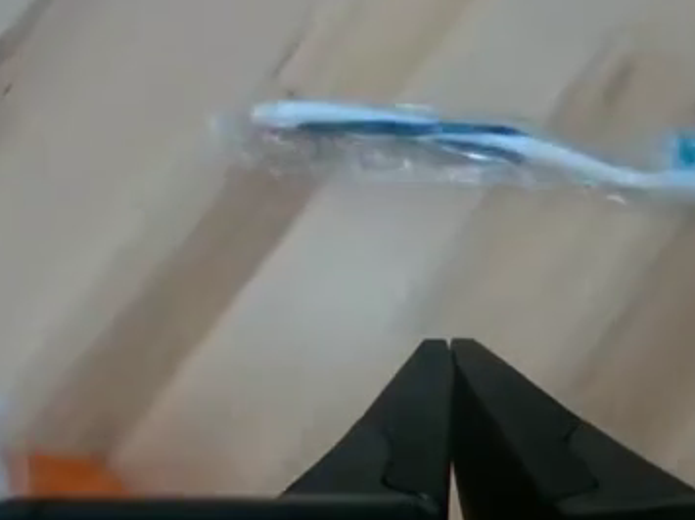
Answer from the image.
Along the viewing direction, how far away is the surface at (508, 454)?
Around 0.069 m.
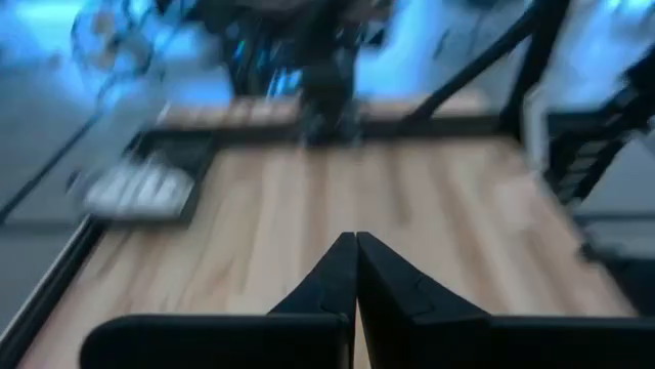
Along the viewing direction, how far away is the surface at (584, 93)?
Around 2.453 m.
